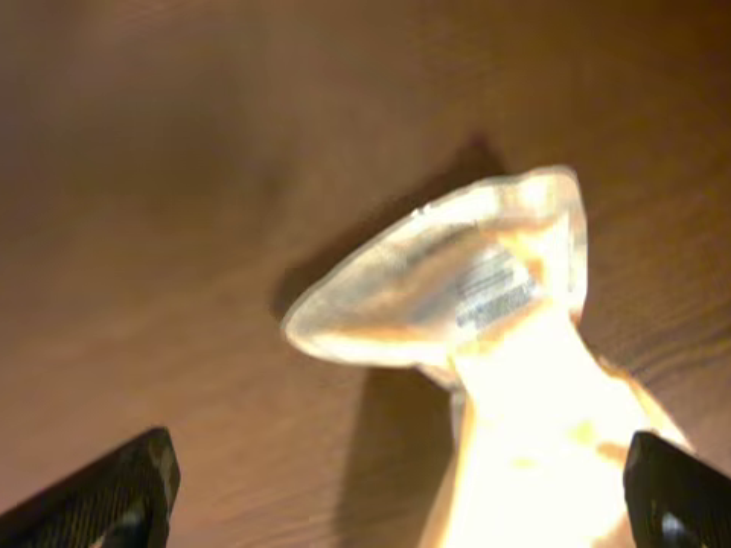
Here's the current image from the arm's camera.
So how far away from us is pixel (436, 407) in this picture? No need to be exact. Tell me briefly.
Looks like 10 inches.

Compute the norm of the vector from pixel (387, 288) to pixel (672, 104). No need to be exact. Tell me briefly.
~8 inches

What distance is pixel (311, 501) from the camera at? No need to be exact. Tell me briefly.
I'd estimate 10 inches.

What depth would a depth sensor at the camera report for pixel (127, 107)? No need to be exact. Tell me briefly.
Depth: 11 inches.

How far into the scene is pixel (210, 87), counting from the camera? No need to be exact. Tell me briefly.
Maybe 11 inches.

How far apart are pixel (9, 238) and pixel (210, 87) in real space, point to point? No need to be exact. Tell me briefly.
approx 5 inches

